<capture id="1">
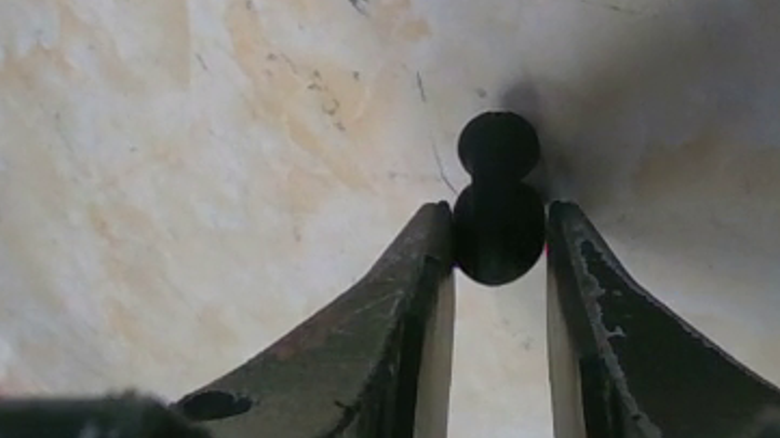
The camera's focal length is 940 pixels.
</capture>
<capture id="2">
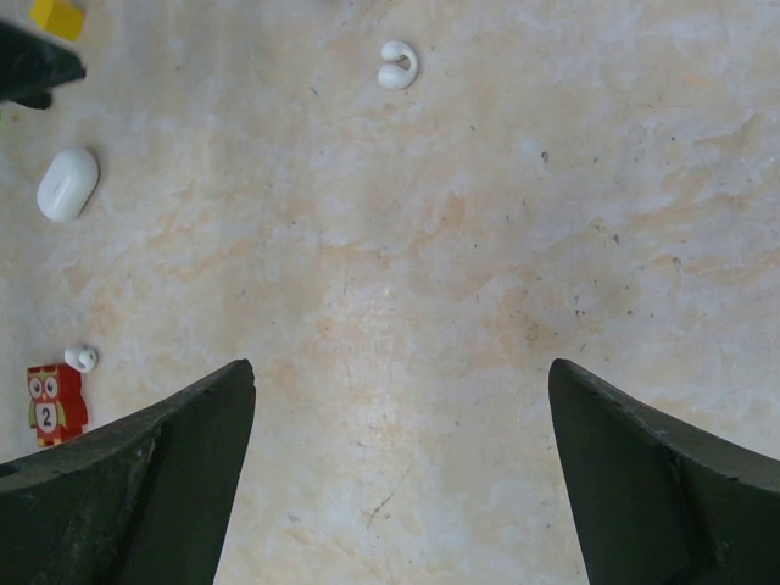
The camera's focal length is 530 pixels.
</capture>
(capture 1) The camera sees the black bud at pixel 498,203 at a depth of 143 mm.
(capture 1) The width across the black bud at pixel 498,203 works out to 13 mm.
